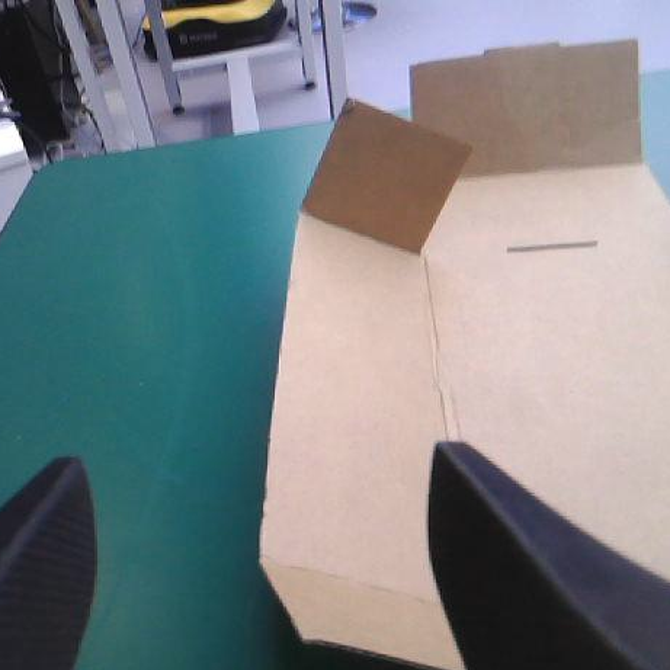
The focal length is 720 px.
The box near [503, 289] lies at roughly forty-eight centimetres from the camera.
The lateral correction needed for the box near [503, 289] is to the right.
